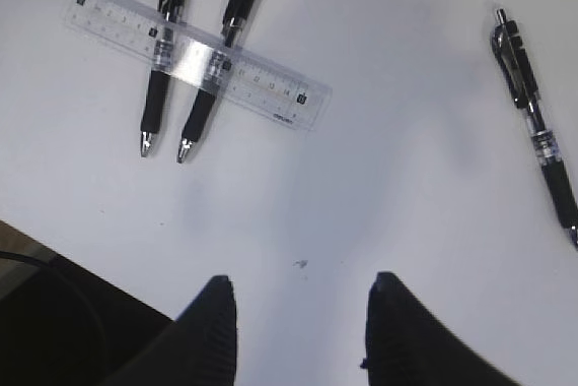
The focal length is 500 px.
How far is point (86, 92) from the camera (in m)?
0.32
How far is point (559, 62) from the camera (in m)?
0.29
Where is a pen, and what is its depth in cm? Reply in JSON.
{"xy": [508, 50], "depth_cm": 28.8}
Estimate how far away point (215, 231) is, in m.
0.32
